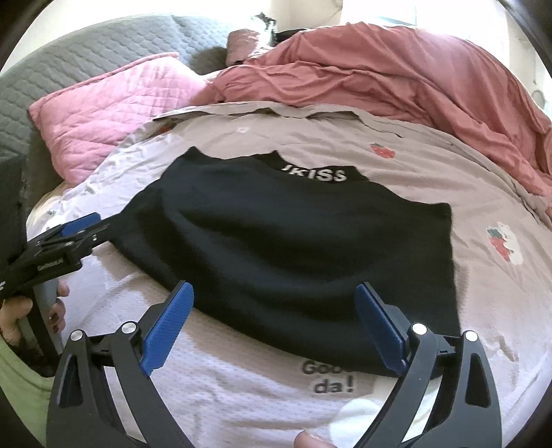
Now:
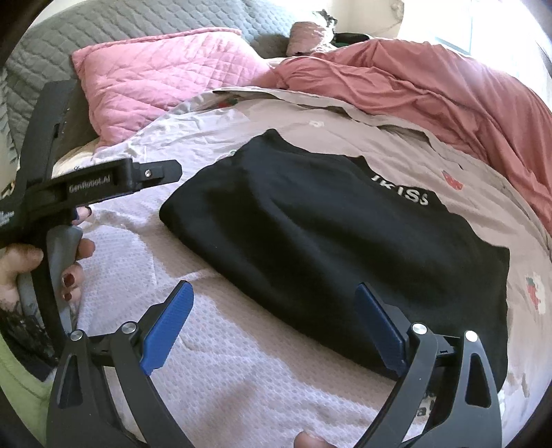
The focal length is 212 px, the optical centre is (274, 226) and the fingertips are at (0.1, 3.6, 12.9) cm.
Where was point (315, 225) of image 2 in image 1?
[217, 226]
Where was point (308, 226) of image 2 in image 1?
[211, 228]
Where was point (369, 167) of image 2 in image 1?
[282, 159]
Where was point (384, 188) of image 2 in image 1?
[293, 176]
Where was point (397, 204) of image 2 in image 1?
[305, 189]
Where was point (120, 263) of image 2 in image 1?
[85, 280]
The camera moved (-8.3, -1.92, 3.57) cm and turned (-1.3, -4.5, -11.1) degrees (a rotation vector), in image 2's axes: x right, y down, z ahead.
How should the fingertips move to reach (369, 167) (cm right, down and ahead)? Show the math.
Same point in image 1: (282, 159)
Lens distortion: too large to triangulate
Depth by eye ≈ 28.9 cm
Right of the camera ≈ 14.4 cm
Down from the camera ≈ -9.0 cm
Offset = (right, down, depth) − fingertips = (14.4, -9.0, 28.9) − (0.1, 3.6, 12.9) = (14.3, -12.6, 16.0) cm
Would closing now pinch that exact spot? no
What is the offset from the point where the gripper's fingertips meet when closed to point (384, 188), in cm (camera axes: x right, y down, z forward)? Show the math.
Same point in image 1: (293, 176)
Lens distortion: too large to triangulate
Depth by eye ≈ 23.5 cm
Right of the camera ≈ 13.7 cm
Down from the camera ≈ -4.8 cm
Offset = (right, down, depth) − fingertips = (13.7, -4.8, 23.5) − (0.1, 3.6, 12.9) = (13.6, -8.4, 10.6) cm
Would closing now pinch that exact spot? no
